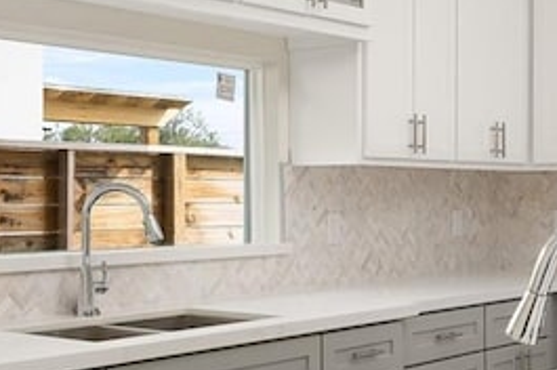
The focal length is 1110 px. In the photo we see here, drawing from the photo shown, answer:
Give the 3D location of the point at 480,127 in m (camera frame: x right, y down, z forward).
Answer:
(0.82, -0.24, 4.51)

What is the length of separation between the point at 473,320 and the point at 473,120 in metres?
0.89

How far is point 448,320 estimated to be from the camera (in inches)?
152

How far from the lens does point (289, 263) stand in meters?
4.07

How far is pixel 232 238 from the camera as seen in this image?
397 centimetres

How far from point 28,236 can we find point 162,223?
1.85 feet

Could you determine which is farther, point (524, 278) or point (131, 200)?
point (524, 278)

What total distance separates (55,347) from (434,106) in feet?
7.01

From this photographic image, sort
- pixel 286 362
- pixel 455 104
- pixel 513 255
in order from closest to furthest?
pixel 286 362 < pixel 455 104 < pixel 513 255

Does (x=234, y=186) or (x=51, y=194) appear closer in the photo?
(x=51, y=194)

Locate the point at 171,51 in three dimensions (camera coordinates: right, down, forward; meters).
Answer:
(-0.35, -0.44, 3.67)

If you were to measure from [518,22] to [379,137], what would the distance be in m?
1.15

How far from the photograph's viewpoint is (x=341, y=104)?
3950 mm

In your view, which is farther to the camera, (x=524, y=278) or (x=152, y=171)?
(x=524, y=278)

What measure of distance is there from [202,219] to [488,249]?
1905mm

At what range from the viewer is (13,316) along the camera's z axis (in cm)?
312

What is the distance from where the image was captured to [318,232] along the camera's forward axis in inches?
167

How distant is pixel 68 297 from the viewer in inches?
129

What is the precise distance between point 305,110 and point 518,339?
281 cm

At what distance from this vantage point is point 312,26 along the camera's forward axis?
12.0 ft

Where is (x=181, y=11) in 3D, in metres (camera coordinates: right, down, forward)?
(-0.28, -0.50, 3.21)

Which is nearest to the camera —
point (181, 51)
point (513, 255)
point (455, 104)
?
point (181, 51)

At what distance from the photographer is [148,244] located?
143 inches
